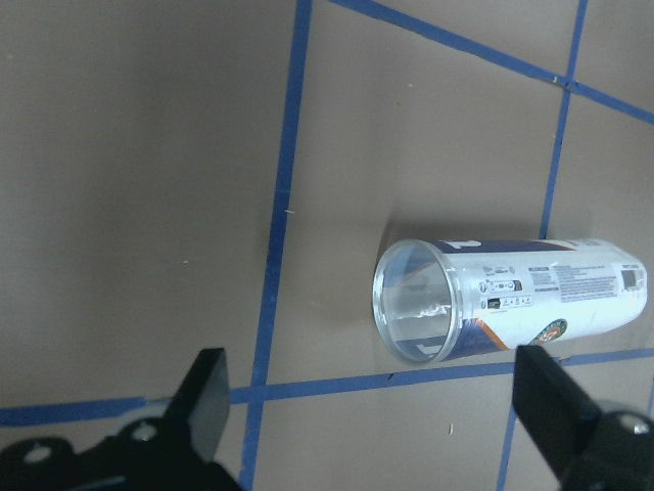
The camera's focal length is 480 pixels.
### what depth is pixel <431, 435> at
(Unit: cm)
36.8 centimeters

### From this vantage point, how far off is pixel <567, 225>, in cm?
41.9 centimeters

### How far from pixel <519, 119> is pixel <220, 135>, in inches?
9.3 inches

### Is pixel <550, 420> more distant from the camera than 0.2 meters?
no

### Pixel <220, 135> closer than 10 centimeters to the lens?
no

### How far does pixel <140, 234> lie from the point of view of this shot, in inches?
9.6 inches

